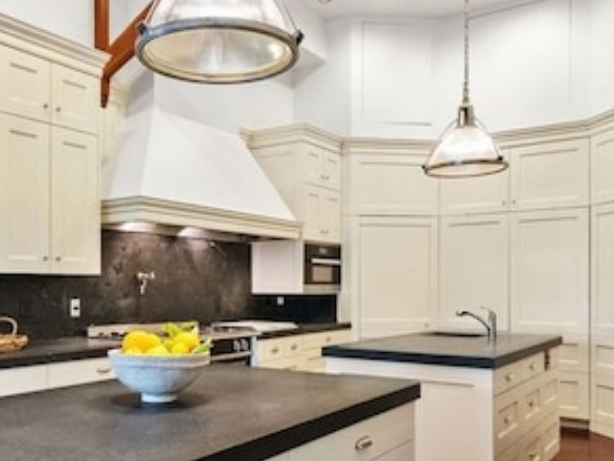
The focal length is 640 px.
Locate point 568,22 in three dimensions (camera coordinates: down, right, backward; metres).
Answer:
(-1.79, 2.25, -5.99)

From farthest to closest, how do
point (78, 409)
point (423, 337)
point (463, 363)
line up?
point (423, 337) > point (463, 363) > point (78, 409)

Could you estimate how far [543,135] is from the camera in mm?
5927

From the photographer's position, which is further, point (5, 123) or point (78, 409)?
point (5, 123)

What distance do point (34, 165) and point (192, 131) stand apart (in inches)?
60.4

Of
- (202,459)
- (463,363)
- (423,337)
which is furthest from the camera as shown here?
(423,337)

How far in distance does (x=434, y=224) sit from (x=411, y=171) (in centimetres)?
54

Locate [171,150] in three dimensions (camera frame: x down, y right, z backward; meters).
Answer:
(-0.55, -0.96, -4.41)

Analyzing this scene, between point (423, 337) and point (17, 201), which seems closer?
point (17, 201)

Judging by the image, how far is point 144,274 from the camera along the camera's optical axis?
4.60m

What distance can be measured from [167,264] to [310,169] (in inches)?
63.0

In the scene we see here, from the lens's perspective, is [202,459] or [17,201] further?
[17,201]

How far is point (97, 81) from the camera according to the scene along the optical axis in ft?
13.0

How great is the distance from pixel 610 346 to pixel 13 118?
4.78 meters

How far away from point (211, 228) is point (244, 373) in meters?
2.26

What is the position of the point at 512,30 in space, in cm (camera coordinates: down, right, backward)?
(-181, 184, -623)

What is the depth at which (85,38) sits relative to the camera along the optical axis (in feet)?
14.1

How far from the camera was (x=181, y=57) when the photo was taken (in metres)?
2.03

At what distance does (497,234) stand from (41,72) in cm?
419

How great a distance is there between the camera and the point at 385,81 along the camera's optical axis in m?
6.39

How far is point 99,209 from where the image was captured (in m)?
3.96

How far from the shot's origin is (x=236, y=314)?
18.4ft

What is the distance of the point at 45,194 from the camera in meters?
3.56
